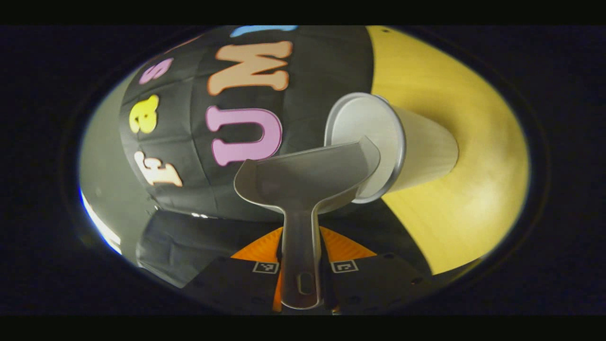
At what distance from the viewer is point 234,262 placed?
0.062 meters

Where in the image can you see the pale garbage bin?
(416,151)

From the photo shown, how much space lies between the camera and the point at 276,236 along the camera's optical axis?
4.27 inches

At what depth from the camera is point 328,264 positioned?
0.066 metres

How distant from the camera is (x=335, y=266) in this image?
6.2 cm

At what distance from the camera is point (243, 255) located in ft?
0.260

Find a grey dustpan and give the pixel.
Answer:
(307, 175)

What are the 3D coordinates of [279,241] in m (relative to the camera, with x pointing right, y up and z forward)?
(-0.018, -0.060, 0.100)

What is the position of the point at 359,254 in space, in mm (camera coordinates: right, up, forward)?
(38, -62, 81)

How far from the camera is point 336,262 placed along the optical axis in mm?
66

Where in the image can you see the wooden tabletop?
(473, 189)

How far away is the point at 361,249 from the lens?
0.284 feet

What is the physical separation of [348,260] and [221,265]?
0.230ft

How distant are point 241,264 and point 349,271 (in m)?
0.057

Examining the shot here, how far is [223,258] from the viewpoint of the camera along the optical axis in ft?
0.210
